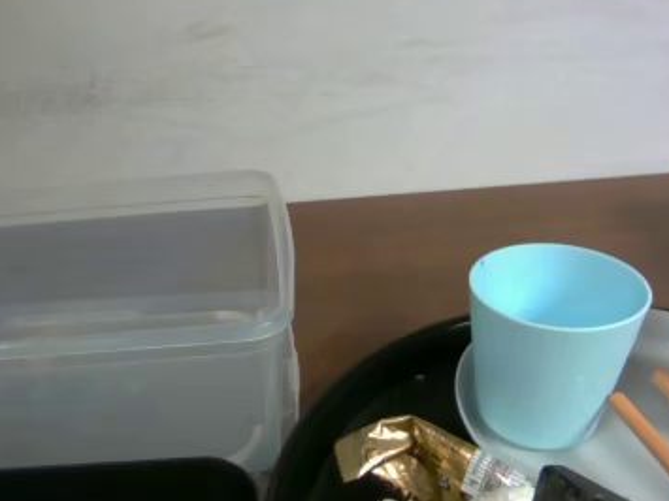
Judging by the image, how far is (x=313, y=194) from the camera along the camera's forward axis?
639 millimetres

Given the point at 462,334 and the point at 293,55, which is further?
the point at 293,55

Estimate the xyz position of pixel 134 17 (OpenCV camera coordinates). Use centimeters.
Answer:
(-18.0, -20.9, 54.0)

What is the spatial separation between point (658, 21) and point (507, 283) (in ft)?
1.335

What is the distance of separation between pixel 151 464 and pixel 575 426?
0.665 feet

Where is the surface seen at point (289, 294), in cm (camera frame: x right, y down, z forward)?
(-2.0, 1.9, 26.3)

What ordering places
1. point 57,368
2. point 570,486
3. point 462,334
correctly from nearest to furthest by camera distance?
point 570,486
point 57,368
point 462,334

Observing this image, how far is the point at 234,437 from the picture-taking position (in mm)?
293

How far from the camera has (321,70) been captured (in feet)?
1.915

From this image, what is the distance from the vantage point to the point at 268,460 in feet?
1.008

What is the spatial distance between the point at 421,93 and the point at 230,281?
0.284 metres

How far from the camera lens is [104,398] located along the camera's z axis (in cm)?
25.9

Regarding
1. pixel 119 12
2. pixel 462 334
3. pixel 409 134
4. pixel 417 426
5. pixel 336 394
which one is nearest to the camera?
pixel 417 426

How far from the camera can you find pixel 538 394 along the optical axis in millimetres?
295

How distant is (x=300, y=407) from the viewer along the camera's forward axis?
356 mm

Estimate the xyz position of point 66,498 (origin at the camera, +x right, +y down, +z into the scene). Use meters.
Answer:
(-0.121, 0.113, 0.257)

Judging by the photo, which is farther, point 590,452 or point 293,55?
point 293,55

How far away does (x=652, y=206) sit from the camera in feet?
1.978

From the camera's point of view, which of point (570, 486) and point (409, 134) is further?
point (409, 134)

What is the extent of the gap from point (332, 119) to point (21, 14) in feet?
0.988

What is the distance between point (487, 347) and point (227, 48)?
1.275 feet

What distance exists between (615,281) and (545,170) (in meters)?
0.371

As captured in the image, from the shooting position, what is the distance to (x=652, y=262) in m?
0.507
